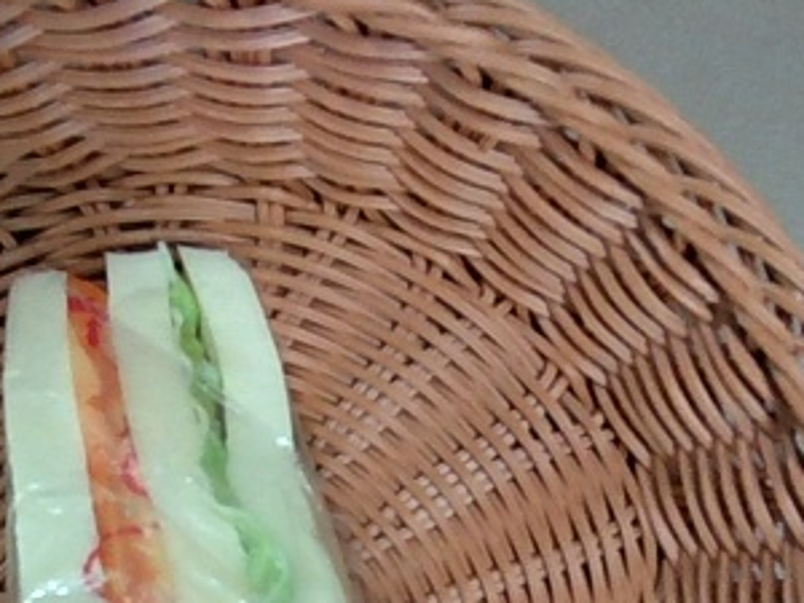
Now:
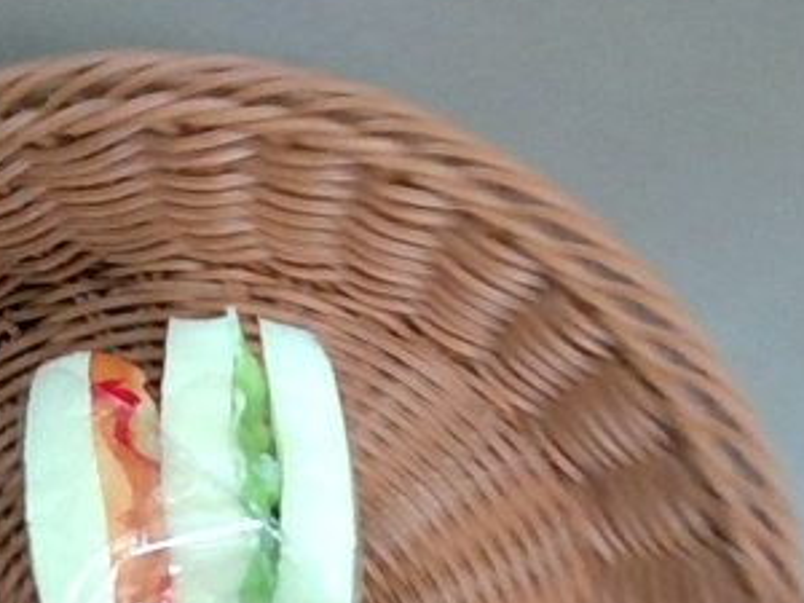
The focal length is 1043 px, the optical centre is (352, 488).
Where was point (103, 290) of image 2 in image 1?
[116, 202]
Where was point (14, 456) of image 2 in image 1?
out of view
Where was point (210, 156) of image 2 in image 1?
[259, 39]
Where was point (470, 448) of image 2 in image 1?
[527, 419]
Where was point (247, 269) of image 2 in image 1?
[286, 189]
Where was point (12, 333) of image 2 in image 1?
[5, 244]
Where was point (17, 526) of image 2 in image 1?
out of view
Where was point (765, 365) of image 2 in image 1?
out of view
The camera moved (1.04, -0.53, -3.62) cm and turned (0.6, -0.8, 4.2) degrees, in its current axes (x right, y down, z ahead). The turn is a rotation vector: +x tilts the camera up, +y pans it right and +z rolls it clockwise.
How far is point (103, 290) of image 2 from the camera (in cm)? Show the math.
Same point in image 1: (116, 202)
Lens distortion: small
Without the rotation = (116, 202) rotated by (-0.6, 0.8, -4.2) degrees = (112, 232)
Disparity in y = 232 - 290 = -58 px
Pixels from centre = 232 - 488 = -256 px
Depth = (focal length × move down - pixels from centre × move ahead) / disparity = (1043 × (-0.53) - (-256) × (-3.62)) / (-58) = (-552.79 - 926.72) / (-58) = -1479.51 / (-58) = 25.5 cm
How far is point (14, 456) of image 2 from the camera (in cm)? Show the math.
Same point in image 1: out of view, so can't triangulate
Estimated depth ≈ 25.7 cm
